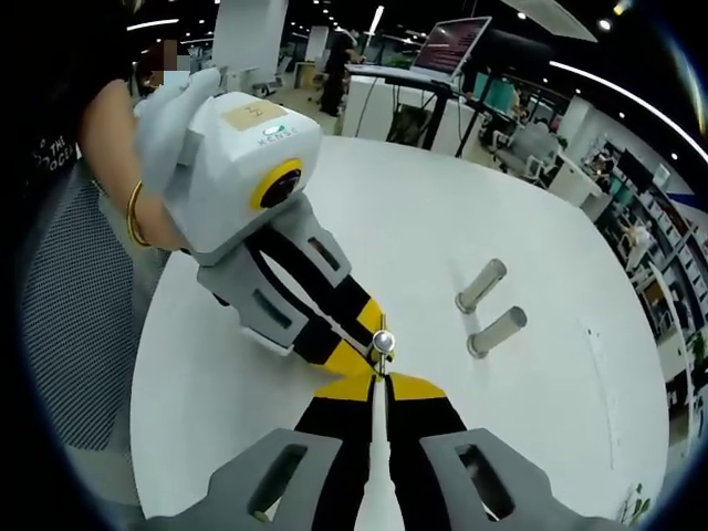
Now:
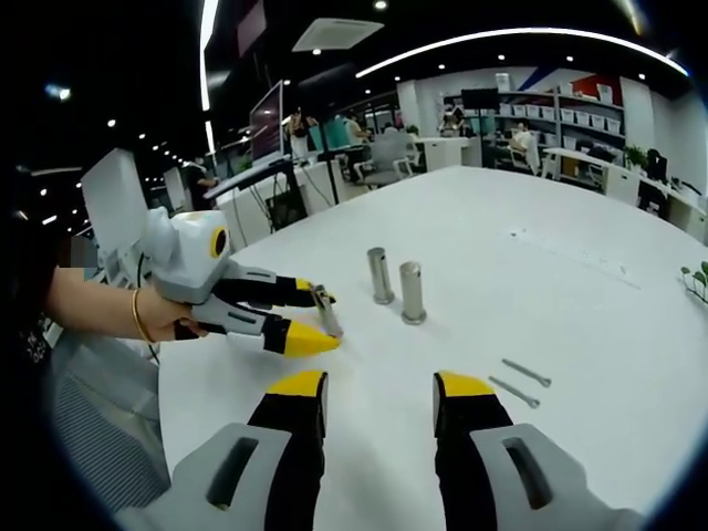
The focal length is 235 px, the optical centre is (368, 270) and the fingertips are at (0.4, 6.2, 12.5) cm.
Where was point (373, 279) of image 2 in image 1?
[473, 284]
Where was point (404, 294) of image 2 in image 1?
[491, 328]
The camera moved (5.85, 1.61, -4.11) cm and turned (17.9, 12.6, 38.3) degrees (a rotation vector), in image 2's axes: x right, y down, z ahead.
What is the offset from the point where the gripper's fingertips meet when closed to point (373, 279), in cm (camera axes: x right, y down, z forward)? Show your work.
In image 1: (473, 284)
Lens distortion: too large to triangulate
Depth by eye: about 26.0 cm
Right of the camera = (x - centre x) * depth / focal length = (373 - 368) * 26.0 / 235 = 0.6 cm
Down from the camera = (y - centre y) * depth / focal length = (279 - 270) * 26.0 / 235 = 1.0 cm
From the fingertips = (right, down, depth) - fingertips = (0.6, 1.0, 26.0) - (0.4, 6.2, 12.5) = (0.2, -5.2, 13.5) cm
Between the fingers? no
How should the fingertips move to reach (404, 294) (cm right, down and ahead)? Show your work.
In image 1: (491, 328)
Lens distortion: too large to triangulate
Depth by eye: about 22.2 cm
Right of the camera = (x - centre x) * depth / focal length = (404 - 368) * 22.2 / 235 = 3.4 cm
Down from the camera = (y - centre y) * depth / focal length = (294 - 270) * 22.2 / 235 = 2.3 cm
From the fingertips = (right, down, depth) - fingertips = (3.4, 2.3, 22.2) - (0.4, 6.2, 12.5) = (3.0, -3.9, 9.7) cm
Between the fingers? no
